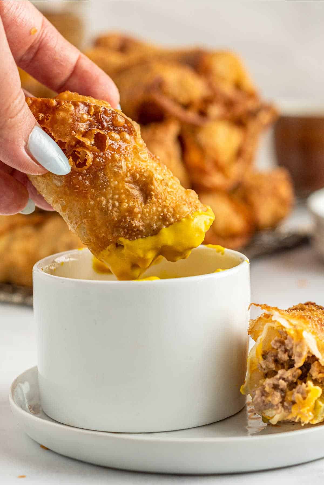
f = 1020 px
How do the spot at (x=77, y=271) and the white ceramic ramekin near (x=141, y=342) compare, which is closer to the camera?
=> the white ceramic ramekin near (x=141, y=342)
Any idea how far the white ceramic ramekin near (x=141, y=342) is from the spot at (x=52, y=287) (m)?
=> about 0.041 metres
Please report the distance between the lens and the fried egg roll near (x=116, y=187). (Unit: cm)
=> about 39.1 centimetres
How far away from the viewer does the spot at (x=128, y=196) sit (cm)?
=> about 39.2 centimetres
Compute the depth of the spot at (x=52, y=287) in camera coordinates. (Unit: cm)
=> about 38.5 centimetres
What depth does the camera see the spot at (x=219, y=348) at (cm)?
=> about 38.7 centimetres
